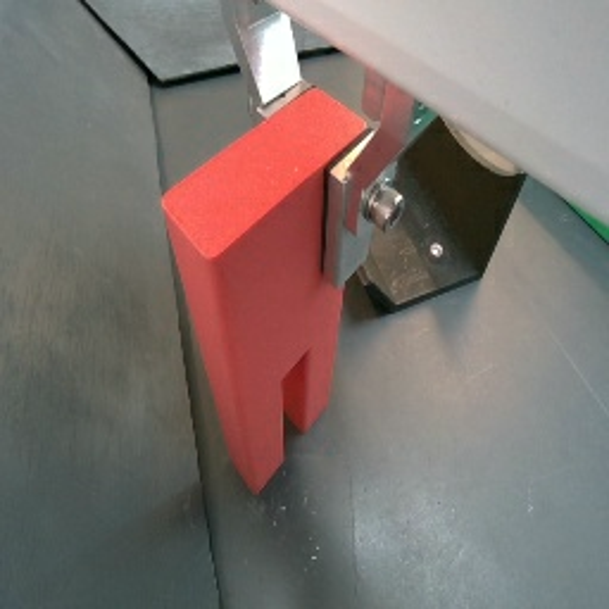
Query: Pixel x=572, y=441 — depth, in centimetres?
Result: 22.5 cm
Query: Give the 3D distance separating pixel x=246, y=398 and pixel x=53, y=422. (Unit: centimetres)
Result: 9.0 cm
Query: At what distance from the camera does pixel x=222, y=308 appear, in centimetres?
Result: 11.7 cm
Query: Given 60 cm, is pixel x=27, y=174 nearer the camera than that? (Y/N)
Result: Y
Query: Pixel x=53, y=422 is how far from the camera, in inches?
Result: 6.5 in
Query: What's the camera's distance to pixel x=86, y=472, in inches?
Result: 6.5 in
